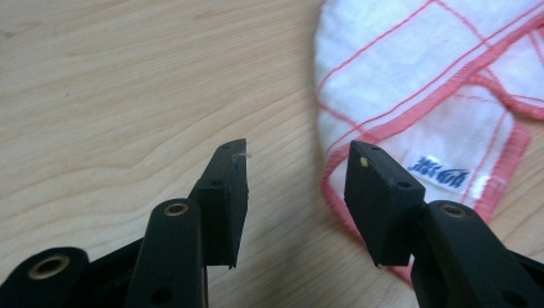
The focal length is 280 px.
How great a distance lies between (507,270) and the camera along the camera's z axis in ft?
0.17

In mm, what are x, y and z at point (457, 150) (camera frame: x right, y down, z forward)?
(87, -1, 129)

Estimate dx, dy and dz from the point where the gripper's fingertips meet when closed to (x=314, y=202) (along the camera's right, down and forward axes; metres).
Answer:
(0.010, 0.016, 0.016)

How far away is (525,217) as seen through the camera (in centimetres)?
12.1

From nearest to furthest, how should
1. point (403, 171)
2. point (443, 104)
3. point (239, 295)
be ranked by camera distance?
point (403, 171) < point (239, 295) < point (443, 104)

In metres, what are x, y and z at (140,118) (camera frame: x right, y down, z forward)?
(-0.074, -0.020, 0.158)

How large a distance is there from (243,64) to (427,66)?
4.13 inches

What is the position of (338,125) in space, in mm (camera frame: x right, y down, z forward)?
(30, -13, 125)

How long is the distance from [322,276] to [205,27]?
180mm

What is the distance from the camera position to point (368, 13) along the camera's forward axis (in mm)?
152

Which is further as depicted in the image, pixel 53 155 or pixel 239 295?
pixel 53 155

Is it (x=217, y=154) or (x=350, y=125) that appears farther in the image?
(x=350, y=125)

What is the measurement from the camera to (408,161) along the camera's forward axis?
132 millimetres

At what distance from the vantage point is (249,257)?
0.381 ft

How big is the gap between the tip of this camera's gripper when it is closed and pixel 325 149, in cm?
2.0

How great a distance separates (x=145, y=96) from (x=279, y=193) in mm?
102

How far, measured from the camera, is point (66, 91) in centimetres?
17.1

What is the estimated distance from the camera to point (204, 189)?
0.07 meters

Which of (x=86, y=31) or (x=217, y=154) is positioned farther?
(x=86, y=31)

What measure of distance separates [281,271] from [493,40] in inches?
6.19

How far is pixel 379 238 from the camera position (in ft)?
0.25

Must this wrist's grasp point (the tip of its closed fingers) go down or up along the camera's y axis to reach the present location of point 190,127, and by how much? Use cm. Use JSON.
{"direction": "up", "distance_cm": 2.1}

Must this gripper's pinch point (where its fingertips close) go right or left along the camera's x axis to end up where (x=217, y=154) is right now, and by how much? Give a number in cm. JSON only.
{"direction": "left", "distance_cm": 2.8}

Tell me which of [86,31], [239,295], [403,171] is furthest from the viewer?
[86,31]

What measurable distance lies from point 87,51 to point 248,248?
0.18m

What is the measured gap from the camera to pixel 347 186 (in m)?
0.10

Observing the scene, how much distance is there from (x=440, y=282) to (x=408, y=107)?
0.08 meters
